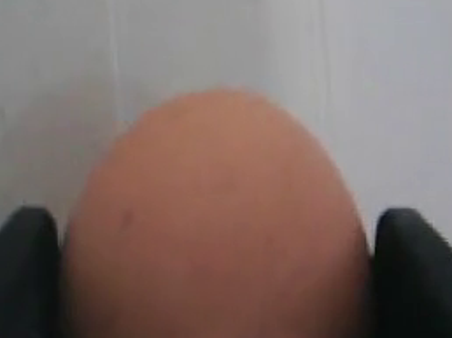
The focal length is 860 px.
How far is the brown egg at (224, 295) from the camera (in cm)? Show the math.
Actual size ≈ 3.8 cm
Edge pixels: (63, 295), (367, 295)
Size in the image = 367 - 63 = 304 px
Distance from the camera = focal length * actual size / size in the image = 860 * 3.8 / 304 = 10.8 cm
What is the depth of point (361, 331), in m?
0.108
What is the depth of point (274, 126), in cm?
11.5
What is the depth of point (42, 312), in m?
0.106
